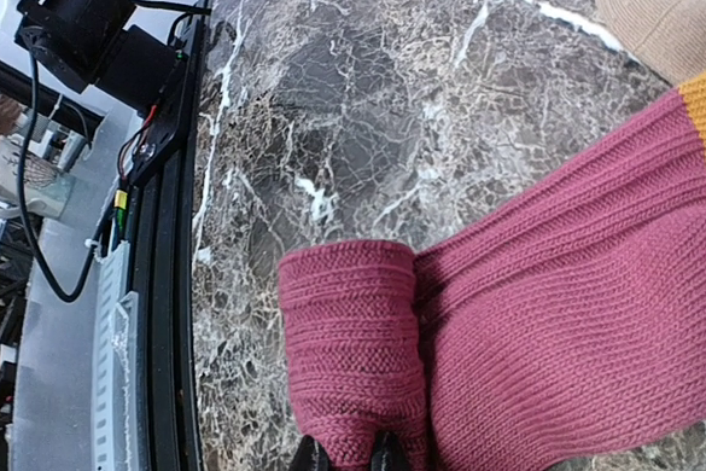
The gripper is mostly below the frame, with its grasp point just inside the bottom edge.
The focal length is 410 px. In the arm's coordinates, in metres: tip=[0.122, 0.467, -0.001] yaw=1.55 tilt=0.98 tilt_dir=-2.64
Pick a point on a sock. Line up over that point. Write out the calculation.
Sock: pixel (582, 314)
Spot straight below the gripper: (350, 452)
Offset right in the image ~ 0.056 m
Offset up in the image ~ 0.028 m
Image right, in the arm's axes = (cos(yaw), sin(yaw)) = (cos(1.55), sin(1.55)) = (0.021, 1.000)
Image up, in the arm's axes = (-sin(yaw), cos(yaw)) = (-1.000, 0.021)
Move = offset right * image right + offset up * image up = 0.056 * (0.021, 1.000) + 0.028 * (-1.000, 0.021) = (-0.027, 0.057) m
Goal = tip + move = (0.122, 0.467) + (-0.027, 0.057) = (0.095, 0.524) m
Distance to move = sqrt((-0.027)**2 + 0.057**2) = 0.063 m
Already lined up (within 0.02 m)? 0.063 >= 0.02, so no
